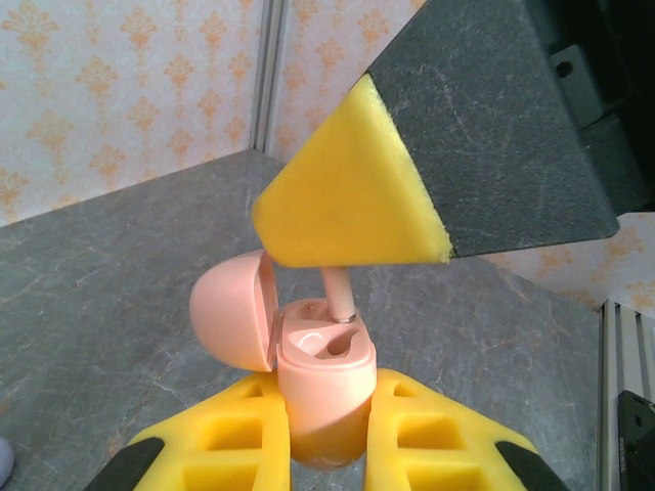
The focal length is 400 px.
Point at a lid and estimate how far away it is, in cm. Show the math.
Location: (232, 304)
Edges: (233, 258), (233, 365)
Span in pixels = 365 − 258 = 107 px
Physical span ≈ 2.1 cm
Depth = focal length × physical span ÷ span in pixels = 400 × 2.1 ÷ 107 = 7.9 cm
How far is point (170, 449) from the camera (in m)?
0.059
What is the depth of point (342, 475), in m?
0.338
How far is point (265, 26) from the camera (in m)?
0.757
